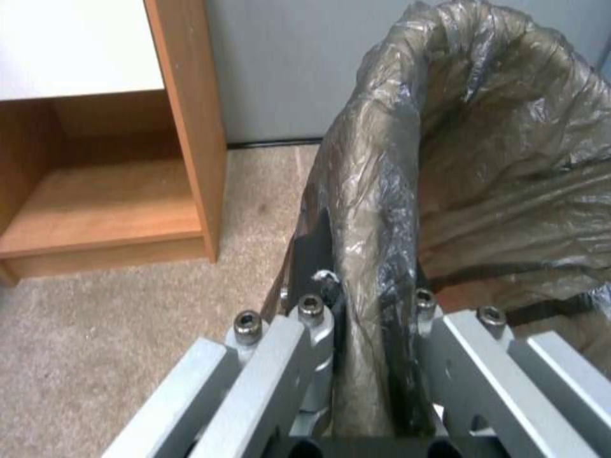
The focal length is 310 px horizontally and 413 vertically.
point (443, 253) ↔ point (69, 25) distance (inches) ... 17.8
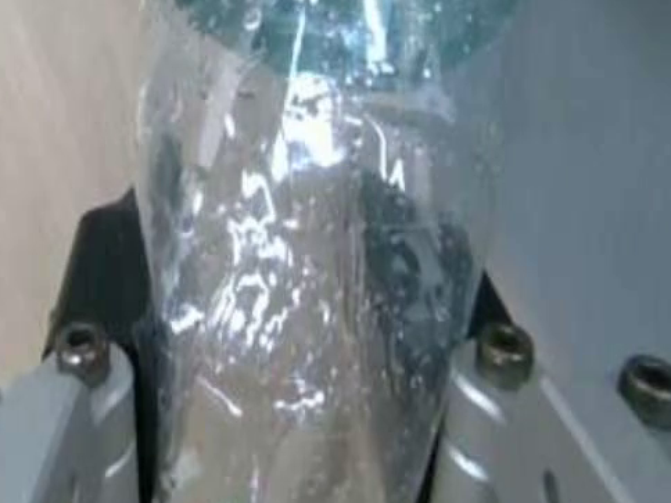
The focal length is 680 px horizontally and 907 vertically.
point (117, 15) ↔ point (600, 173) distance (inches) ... 9.3
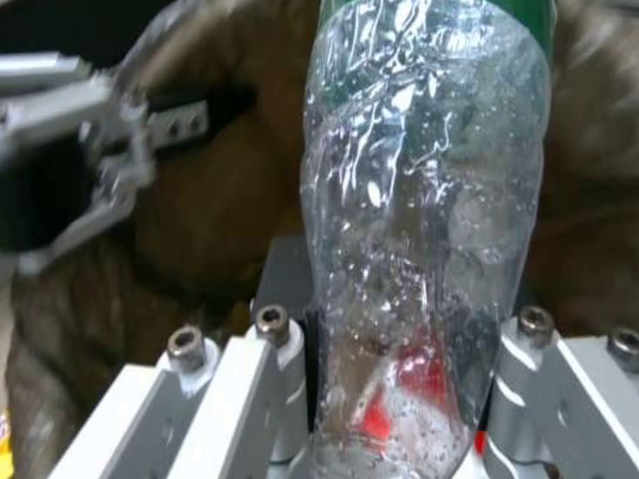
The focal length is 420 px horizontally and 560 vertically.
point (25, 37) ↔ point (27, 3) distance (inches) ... 1.5
